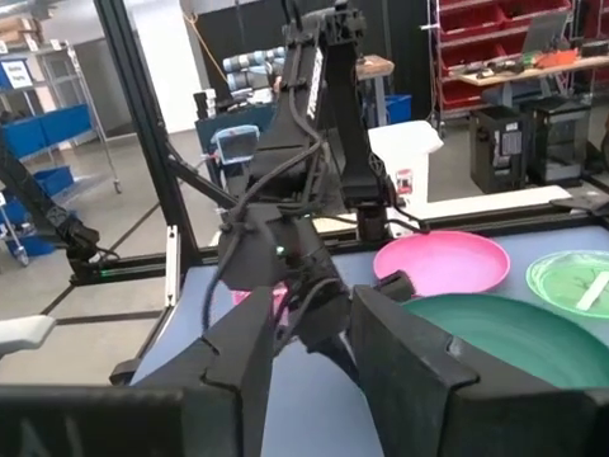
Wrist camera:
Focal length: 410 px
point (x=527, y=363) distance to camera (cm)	45.9
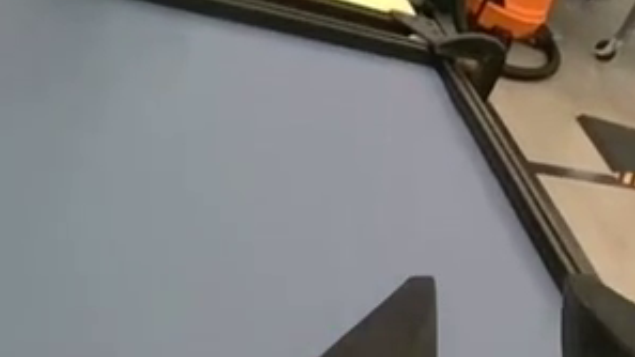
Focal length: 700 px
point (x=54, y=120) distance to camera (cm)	47.8
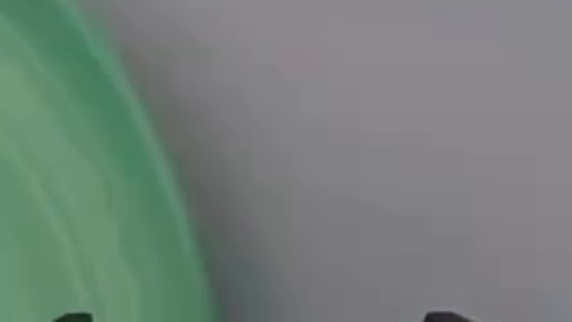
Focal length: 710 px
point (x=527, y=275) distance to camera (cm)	14.3
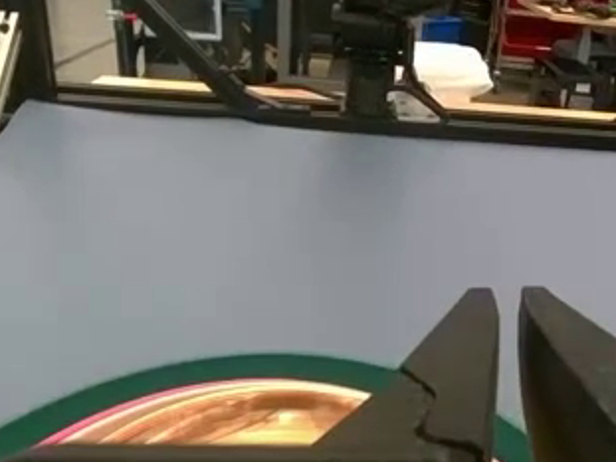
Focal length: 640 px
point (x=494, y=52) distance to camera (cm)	355.0
